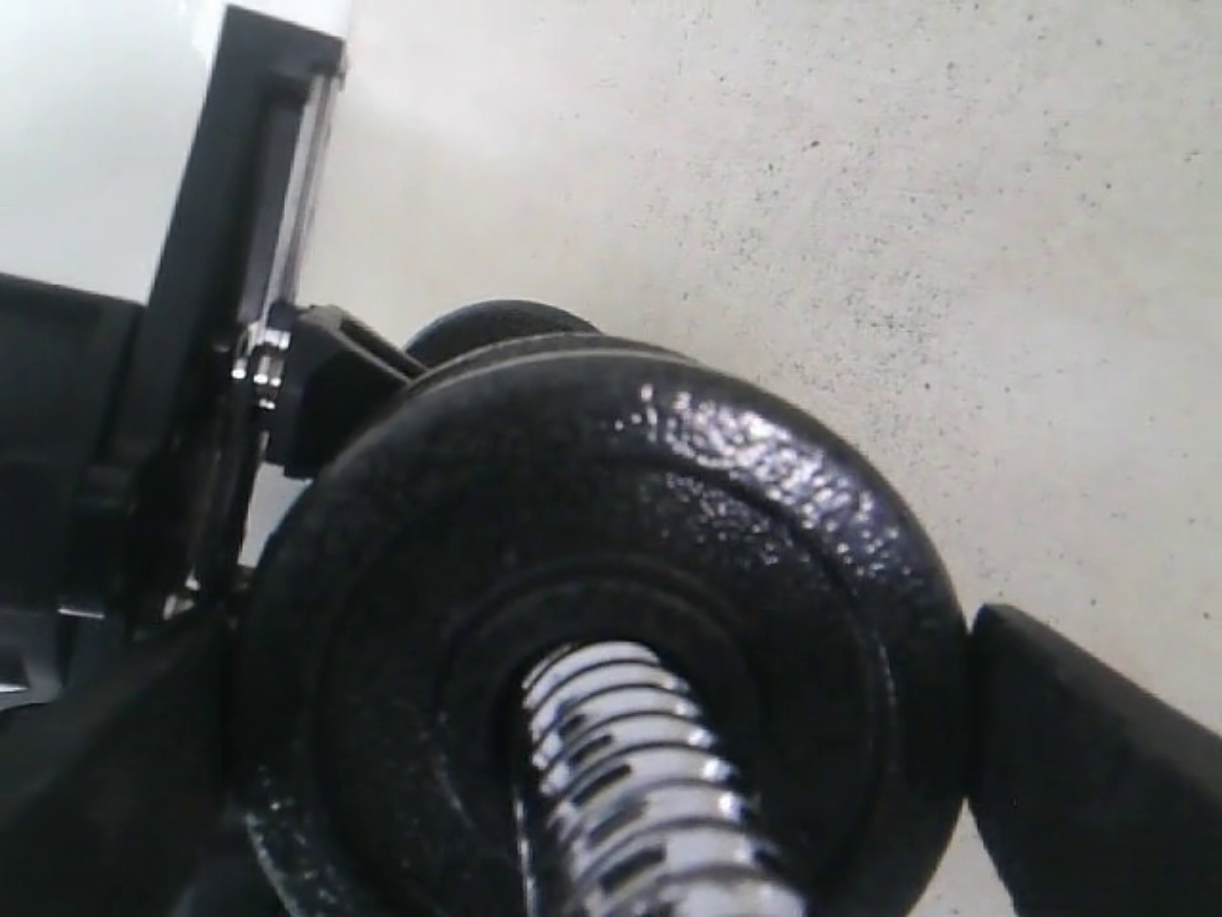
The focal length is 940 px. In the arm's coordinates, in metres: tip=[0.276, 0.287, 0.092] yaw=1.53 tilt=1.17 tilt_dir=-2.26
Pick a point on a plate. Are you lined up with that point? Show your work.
Plate: at (590, 574)
Spot straight below the gripper: (603, 667)
Error right in the image ≈ 0.013 m
Error up in the image ≈ 0.011 m
Image right, in the arm's axes = (cos(yaw), sin(yaw)) = (cos(1.53), sin(1.53)) = (0.041, 0.999)
Image up, in the arm's axes = (-sin(yaw), cos(yaw)) = (-0.999, 0.041)
Move = error right · image right + error up · image up = 0.013 · (0.041, 0.999) + 0.011 · (-0.999, 0.041) = (-0.010, 0.013) m
New position = tip + move = (0.276, 0.287) + (-0.010, 0.013) = (0.266, 0.300) m
Distance to move = √((-0.010)² + 0.013²) = 0.016 m
Lined up (within 0.02 m)? 0.016 < 0.02, so yes
